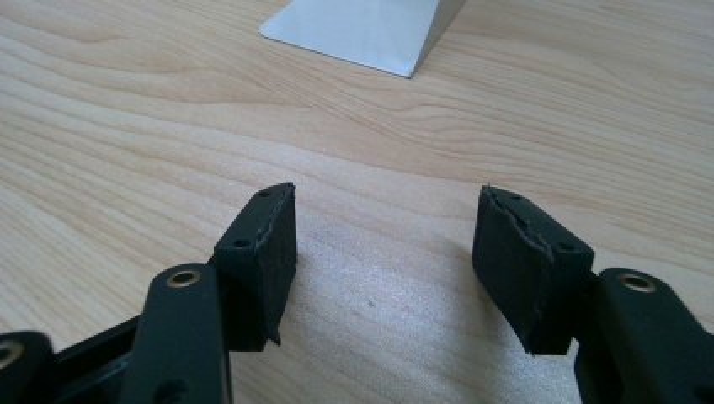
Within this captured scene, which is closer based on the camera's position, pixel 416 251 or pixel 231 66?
pixel 416 251

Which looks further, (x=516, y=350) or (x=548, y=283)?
(x=516, y=350)

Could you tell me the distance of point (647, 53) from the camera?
17.8 cm

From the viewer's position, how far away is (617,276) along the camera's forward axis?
6.5cm

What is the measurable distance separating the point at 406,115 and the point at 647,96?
0.107 metres

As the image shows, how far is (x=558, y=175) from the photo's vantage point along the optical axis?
0.129 metres

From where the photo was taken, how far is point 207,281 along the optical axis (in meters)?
0.063

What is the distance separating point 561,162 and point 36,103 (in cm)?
20.6

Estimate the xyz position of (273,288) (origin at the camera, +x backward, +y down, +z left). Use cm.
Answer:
(-7.4, 1.8, 1.7)

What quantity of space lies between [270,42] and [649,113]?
0.170 m

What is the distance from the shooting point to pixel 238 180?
12.5 centimetres

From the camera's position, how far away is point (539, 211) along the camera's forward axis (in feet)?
0.260

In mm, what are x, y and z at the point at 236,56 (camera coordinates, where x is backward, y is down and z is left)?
(-169, -67, 55)

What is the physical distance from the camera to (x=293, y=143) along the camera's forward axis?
0.136m

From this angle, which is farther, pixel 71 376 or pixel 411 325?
pixel 411 325

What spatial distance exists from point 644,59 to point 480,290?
0.515ft

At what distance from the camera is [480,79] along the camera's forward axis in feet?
0.532

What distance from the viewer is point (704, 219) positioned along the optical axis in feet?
0.390

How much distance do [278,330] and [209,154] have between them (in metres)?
0.071

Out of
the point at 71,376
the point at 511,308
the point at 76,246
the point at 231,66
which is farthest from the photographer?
the point at 231,66

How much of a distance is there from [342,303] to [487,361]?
0.129 feet

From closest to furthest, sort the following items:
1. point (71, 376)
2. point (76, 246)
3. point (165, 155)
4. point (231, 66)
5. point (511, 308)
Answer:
point (71, 376), point (511, 308), point (76, 246), point (165, 155), point (231, 66)

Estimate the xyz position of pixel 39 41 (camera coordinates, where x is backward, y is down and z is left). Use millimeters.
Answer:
(-173, -76, 151)
